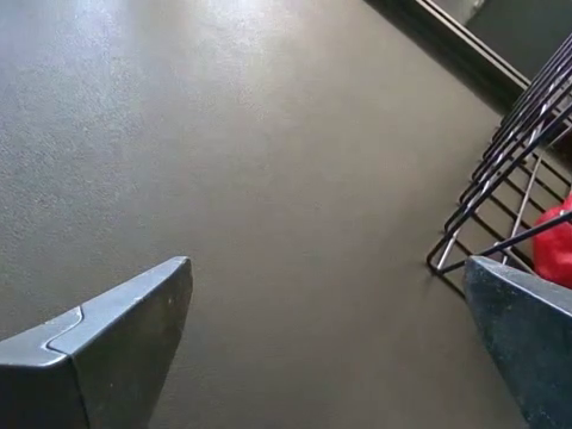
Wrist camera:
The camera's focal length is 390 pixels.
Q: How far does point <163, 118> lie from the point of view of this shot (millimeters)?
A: Its depth is about 162 mm.
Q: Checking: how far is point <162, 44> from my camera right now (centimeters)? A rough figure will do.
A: Point <162, 44> sits about 19 cm away.
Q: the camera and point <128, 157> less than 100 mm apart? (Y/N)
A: N
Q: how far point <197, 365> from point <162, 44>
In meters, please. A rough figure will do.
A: Close to 0.15 m.
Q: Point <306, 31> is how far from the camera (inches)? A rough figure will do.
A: 9 in, roughly.
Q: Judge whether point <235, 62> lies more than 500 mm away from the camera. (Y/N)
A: N
